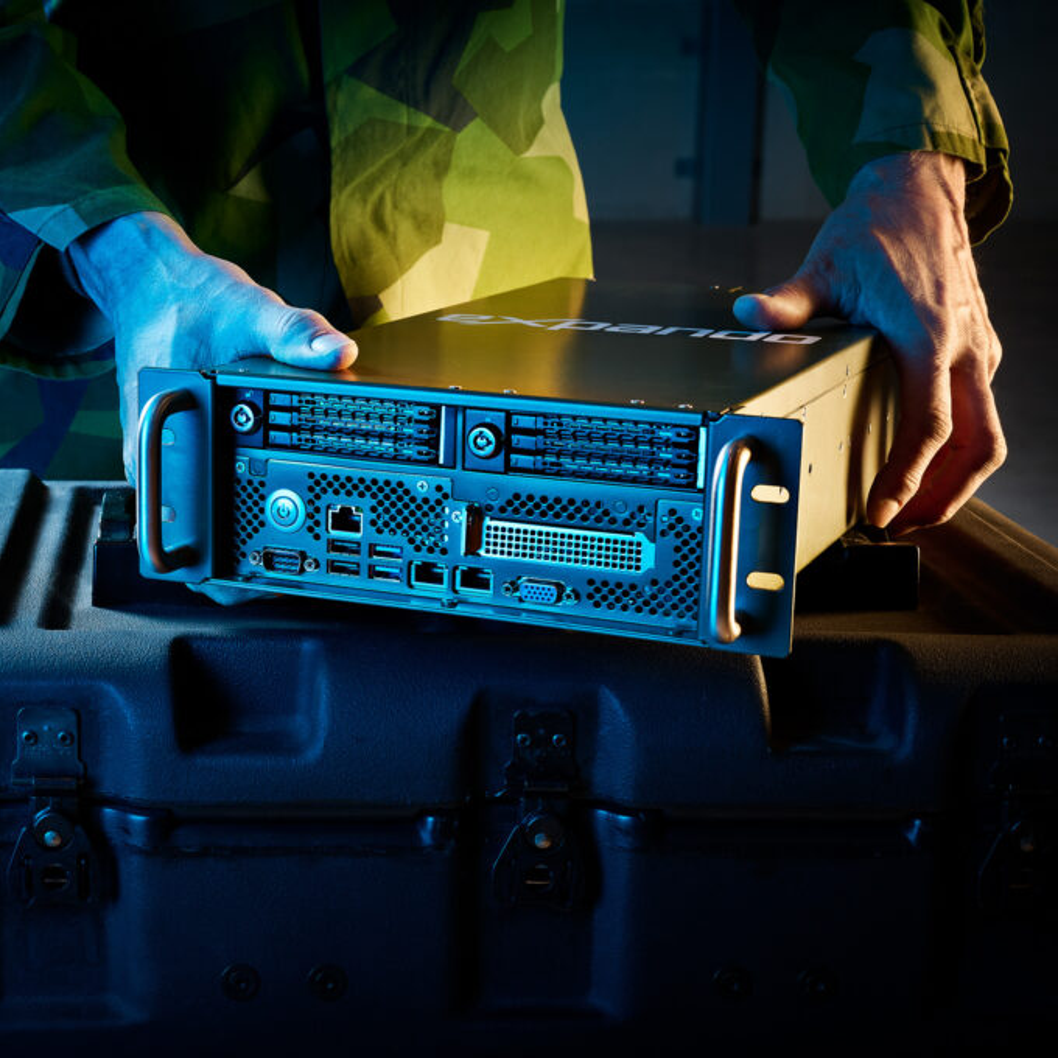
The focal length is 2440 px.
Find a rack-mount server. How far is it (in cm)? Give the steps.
Pixel: (528, 465)
Opposite edges: (145, 478), (884, 453)
Size in the image = sqrt((884 - 145)^2 + (478 - 453)^2) = 739 px
True size ≈ 50.0 cm
Distance from the camera = focal length * true size / size in the image = 2440 * 50.0 / 739 = 165.1 cm
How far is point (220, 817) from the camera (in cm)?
184.0
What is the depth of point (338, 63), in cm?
222.3
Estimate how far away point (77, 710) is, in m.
1.829
